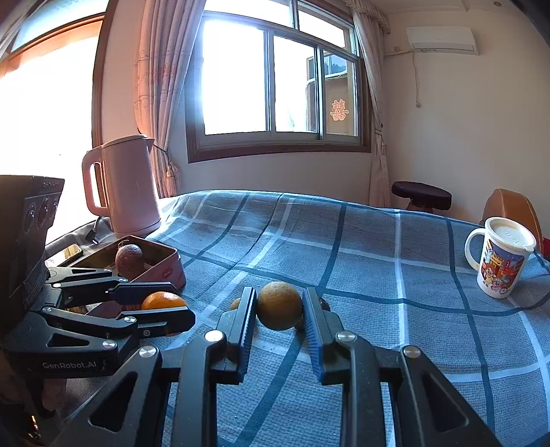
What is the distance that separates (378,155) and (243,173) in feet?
5.037

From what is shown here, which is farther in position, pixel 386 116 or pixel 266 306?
pixel 386 116

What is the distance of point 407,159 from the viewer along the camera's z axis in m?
2.067

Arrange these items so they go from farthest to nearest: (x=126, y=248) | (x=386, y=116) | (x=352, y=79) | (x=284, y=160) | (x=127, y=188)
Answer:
(x=386, y=116)
(x=352, y=79)
(x=284, y=160)
(x=127, y=188)
(x=126, y=248)

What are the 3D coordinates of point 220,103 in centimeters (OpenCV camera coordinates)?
(-35.3, -77.6, 124.8)

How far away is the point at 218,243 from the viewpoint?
392mm

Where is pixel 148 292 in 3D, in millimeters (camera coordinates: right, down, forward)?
(-105, 56, 155)

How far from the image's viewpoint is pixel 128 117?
87.9 cm

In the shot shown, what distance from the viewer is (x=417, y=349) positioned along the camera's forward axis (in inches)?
2.37

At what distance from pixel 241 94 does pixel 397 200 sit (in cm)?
188.2

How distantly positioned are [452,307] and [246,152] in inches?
53.44

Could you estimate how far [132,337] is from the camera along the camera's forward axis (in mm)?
94

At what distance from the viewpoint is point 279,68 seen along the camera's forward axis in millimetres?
1400

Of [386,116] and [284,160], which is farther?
[386,116]

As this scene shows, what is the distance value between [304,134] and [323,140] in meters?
0.221

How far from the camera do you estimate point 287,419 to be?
114 mm

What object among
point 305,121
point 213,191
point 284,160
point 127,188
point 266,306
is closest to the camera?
point 266,306

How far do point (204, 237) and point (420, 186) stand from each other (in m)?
2.067

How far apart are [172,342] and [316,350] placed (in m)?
0.177

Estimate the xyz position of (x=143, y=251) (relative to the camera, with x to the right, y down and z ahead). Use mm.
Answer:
(-211, 43, 309)

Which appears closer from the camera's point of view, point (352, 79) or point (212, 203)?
point (212, 203)

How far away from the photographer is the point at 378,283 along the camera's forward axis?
264mm

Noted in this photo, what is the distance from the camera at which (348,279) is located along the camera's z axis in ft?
0.919
